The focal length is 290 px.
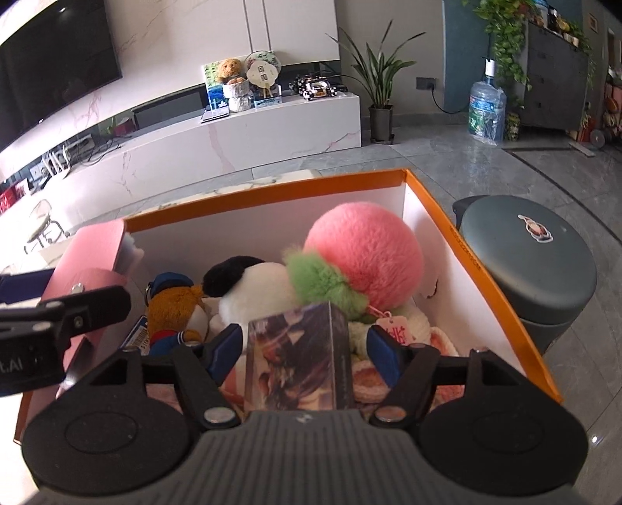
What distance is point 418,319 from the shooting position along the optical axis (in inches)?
7.18

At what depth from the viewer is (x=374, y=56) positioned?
50.40 inches

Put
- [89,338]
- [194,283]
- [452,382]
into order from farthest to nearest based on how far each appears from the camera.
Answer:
[194,283], [89,338], [452,382]

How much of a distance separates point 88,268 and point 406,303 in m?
0.20

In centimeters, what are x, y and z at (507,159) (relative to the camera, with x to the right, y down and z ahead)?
(119.6, -61.1, 134.7)

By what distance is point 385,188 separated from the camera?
23.8 cm

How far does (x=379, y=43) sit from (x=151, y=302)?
1844 mm

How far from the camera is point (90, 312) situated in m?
0.10

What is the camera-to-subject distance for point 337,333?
0.12 meters

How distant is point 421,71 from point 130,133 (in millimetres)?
1875

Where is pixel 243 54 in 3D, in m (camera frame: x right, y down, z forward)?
(-0.333, -1.116, 1.247)

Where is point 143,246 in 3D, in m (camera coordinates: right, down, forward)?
(-0.153, -0.015, 0.245)

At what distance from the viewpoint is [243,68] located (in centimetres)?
125.3

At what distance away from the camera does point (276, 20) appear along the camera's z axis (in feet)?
3.77

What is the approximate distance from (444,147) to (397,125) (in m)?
0.41

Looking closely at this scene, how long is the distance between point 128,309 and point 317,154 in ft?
4.93

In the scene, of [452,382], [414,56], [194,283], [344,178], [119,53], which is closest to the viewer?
[452,382]

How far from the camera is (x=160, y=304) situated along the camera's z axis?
0.720 ft

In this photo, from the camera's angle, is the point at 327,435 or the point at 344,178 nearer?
the point at 327,435

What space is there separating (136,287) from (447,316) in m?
0.30

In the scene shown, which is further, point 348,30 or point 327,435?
point 348,30

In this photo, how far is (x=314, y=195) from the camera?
236 millimetres

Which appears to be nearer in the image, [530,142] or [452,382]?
[452,382]
